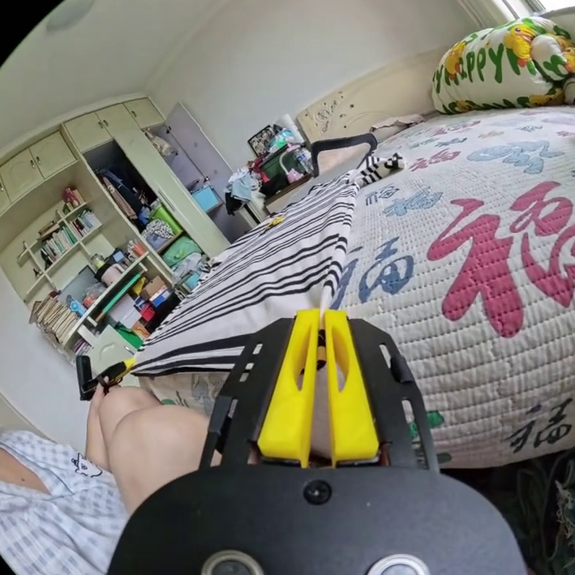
Where along the depth axis is the spot at pixel (422, 314), counting from the camera?
(A) 0.25 metres
(B) 0.35 metres
(C) 0.17 metres
(D) 0.12 metres
(C)
hey which is further back, the spot at pixel (192, 160) or the spot at pixel (370, 142)
(A) the spot at pixel (370, 142)
(B) the spot at pixel (192, 160)
(B)
how far between the spot at pixel (161, 234) and the spot at pixel (476, 448)
(A) 3.11 metres
(B) 5.75 metres
(A)
What is the distance between the camera and the spot at pixel (476, 448)?
(A) 0.13 metres
(B) 0.24 metres
(C) 0.07 metres
(A)
At what distance from the camera does the spot at pixel (296, 114) appear?
(A) 3.38 metres
(B) 2.29 metres
(B)
